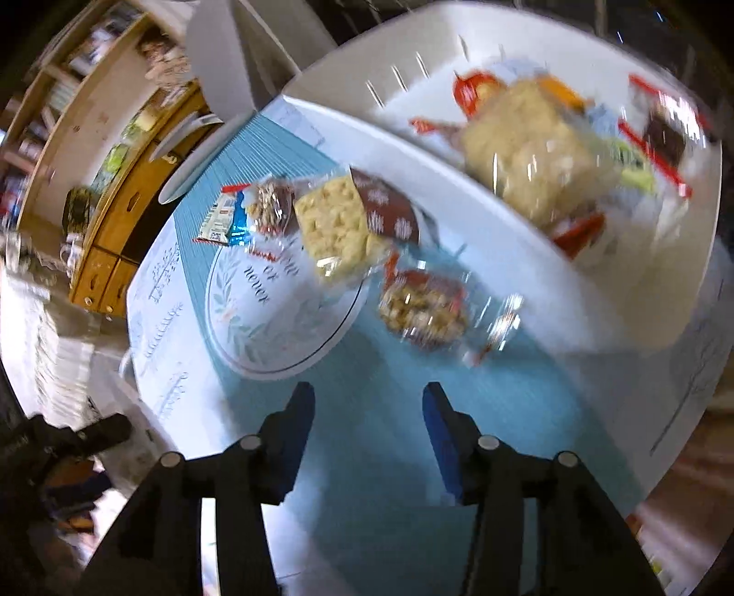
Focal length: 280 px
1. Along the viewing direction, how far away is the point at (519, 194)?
Around 9.9cm
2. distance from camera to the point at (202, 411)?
Around 24.7cm
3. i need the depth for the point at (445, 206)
Around 14.8cm
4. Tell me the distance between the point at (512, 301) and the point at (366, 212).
Around 11.0cm
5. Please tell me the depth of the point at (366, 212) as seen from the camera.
Around 17.6cm
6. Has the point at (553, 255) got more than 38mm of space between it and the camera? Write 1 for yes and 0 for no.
1
